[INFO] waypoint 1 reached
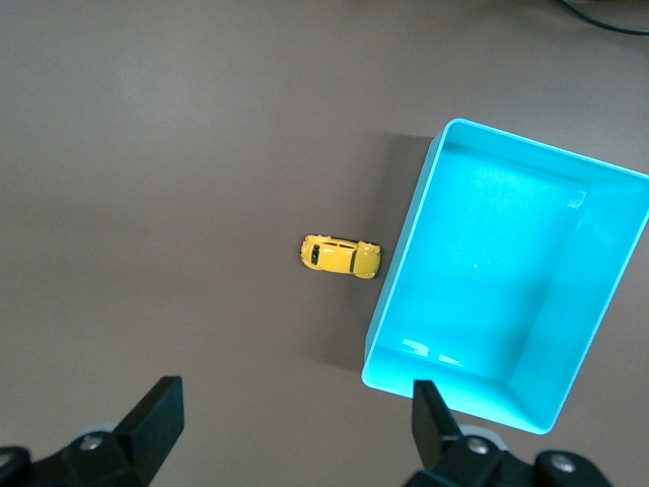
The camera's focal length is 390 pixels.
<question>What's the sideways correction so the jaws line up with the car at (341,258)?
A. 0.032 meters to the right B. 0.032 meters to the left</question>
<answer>A.</answer>
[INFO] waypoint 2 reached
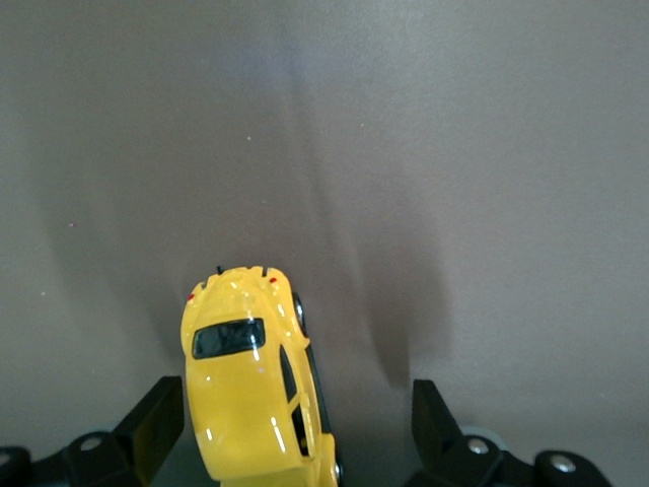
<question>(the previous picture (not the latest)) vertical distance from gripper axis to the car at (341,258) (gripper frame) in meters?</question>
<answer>0.003 meters up</answer>
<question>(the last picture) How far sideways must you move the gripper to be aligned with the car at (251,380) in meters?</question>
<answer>0.013 meters to the left</answer>
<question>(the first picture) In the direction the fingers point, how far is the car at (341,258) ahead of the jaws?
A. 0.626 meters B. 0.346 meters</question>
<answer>B.</answer>
